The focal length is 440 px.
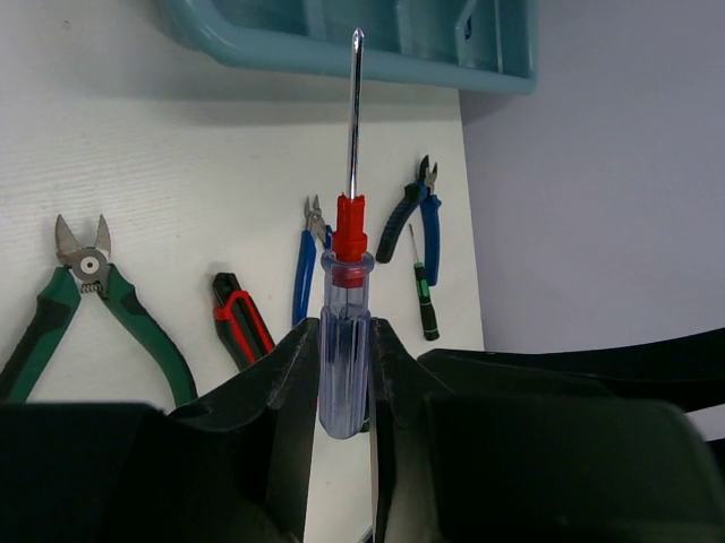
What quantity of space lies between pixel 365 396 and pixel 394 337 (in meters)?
0.039

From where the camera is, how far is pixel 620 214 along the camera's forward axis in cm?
57.5

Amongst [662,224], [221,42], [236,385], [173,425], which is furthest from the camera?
[662,224]

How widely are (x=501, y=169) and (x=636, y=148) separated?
0.169 meters

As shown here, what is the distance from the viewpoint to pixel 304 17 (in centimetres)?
30.3

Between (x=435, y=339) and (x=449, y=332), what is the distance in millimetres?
38

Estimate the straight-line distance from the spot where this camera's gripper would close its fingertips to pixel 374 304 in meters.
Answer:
0.313

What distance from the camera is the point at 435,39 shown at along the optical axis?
47.6 cm

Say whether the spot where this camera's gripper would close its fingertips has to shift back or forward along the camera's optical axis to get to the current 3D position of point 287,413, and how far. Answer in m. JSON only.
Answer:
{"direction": "back", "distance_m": 0.070}

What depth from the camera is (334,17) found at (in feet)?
1.236

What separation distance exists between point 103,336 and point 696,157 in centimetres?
62.5

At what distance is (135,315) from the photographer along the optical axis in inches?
9.99

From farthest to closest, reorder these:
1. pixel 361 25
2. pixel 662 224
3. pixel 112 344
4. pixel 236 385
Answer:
pixel 662 224
pixel 361 25
pixel 112 344
pixel 236 385

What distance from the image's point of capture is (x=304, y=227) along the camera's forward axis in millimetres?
377

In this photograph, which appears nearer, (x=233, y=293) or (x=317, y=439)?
(x=233, y=293)

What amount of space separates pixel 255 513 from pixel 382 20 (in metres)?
0.424

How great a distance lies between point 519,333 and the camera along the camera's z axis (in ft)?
2.332

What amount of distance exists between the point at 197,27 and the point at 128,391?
0.674 ft

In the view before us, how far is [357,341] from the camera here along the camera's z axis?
13.7cm

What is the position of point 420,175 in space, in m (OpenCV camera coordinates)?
(0.072, -0.118, 0.510)

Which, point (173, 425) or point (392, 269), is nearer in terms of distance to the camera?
point (173, 425)

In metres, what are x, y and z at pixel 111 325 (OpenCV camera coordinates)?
(-0.144, 0.027, 0.256)

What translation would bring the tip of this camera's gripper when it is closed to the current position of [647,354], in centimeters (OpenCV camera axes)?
(10.7, 1.0, 0.4)

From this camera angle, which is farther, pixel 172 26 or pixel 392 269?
pixel 392 269

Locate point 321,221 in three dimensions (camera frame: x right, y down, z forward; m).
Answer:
(-0.032, -0.050, 0.387)

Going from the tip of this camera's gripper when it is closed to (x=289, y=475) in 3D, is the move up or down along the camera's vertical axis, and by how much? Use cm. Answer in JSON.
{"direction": "down", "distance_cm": 2.0}

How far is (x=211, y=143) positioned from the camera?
0.303 metres
